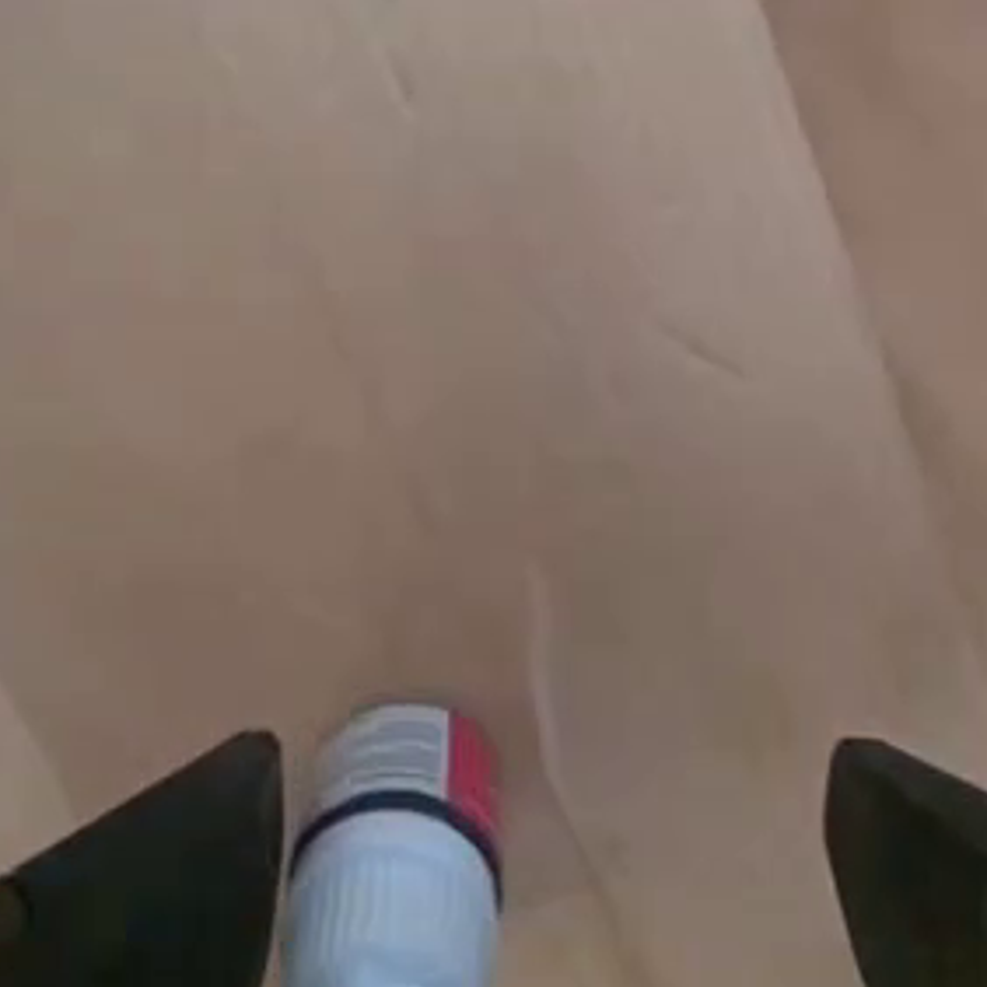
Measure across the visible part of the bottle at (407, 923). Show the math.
True size ≈ 1.7 cm
Edges: (284, 905), (499, 938)
Size in pixels = √((499 − 284)² + (938 − 905)²) = 218 px
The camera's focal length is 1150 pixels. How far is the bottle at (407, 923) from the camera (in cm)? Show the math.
Depth = focal length × true size ÷ size in pixels = 1150 × 1.7 ÷ 218 = 9.0 cm
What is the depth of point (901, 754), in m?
0.099
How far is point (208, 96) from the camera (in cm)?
10.1
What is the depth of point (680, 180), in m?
0.103
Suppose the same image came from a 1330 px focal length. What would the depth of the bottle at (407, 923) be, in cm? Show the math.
Depth = focal length × true size ÷ size in pixels = 1330 × 1.7 ÷ 218 = 10.4 cm
